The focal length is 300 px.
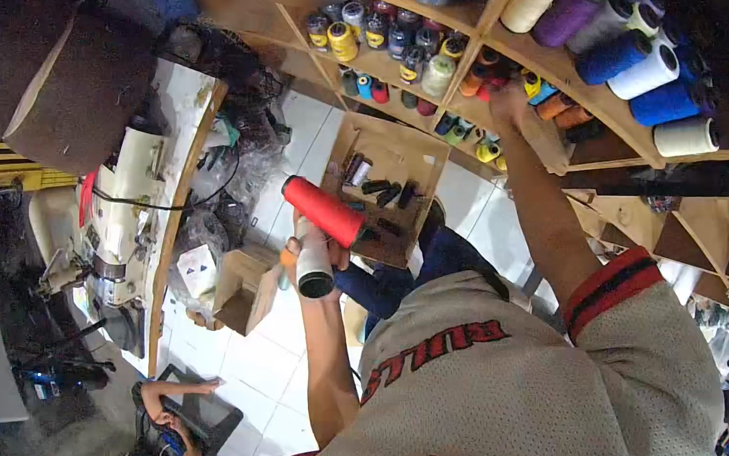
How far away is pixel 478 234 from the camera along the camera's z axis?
1.261 m

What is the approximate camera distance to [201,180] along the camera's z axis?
1134 mm

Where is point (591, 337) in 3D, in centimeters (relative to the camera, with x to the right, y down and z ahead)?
(17.0, 8.5, 16.8)

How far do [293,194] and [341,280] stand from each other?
0.408ft

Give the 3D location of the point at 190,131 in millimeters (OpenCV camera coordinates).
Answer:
(-419, -224, 599)

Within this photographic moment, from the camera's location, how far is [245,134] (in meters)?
1.090

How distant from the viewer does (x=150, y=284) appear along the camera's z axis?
2.236ft

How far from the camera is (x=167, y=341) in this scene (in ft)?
5.106

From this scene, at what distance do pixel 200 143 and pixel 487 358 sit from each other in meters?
0.717

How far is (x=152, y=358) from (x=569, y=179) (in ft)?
4.409

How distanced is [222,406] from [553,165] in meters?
1.966

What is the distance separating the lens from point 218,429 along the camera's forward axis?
4.357 feet

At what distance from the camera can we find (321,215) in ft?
1.163

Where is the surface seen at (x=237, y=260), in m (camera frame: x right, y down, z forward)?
(-0.546, 0.140, 1.202)

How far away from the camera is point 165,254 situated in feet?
2.207

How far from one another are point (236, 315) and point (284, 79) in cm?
109.3

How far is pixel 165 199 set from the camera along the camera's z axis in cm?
62.4
